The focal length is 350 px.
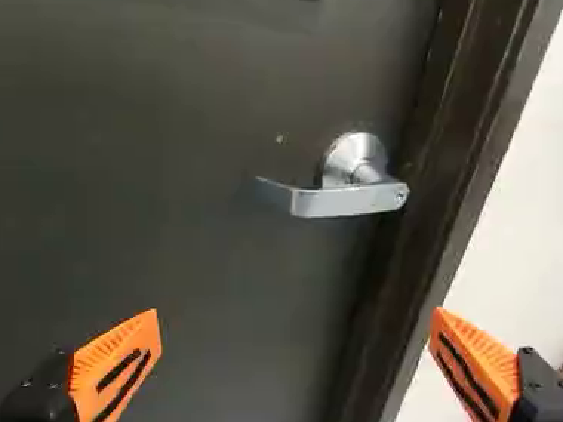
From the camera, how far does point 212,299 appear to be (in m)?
0.358

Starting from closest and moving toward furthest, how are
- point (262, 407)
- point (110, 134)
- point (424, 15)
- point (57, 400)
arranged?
point (57, 400) < point (110, 134) < point (424, 15) < point (262, 407)

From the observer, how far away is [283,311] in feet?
1.367

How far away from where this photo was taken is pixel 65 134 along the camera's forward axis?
24.7 cm

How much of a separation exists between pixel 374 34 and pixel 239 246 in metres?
0.234

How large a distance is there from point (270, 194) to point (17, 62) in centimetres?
18.9

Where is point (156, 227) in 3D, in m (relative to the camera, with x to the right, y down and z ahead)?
(-0.105, 0.014, 0.301)

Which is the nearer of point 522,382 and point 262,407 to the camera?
point 522,382

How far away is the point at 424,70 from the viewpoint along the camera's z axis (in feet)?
1.220

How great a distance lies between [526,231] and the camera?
1.556ft

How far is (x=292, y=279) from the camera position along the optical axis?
1.321ft

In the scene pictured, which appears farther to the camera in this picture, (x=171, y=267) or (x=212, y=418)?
(x=212, y=418)

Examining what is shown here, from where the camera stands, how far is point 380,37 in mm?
339

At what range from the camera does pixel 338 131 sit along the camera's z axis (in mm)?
356

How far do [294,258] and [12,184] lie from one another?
25.5 cm

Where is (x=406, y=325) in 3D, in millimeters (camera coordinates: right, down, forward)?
(153, 139, 418)

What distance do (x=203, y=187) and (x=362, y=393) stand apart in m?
0.390

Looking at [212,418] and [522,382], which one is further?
[212,418]

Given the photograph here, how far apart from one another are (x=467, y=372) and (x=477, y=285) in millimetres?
392

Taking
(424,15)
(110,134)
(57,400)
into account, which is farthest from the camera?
(424,15)

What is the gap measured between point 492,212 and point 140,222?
1.266ft

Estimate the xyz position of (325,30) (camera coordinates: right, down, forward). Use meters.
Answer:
(0.038, -0.152, 0.312)

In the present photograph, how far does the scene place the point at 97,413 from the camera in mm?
128
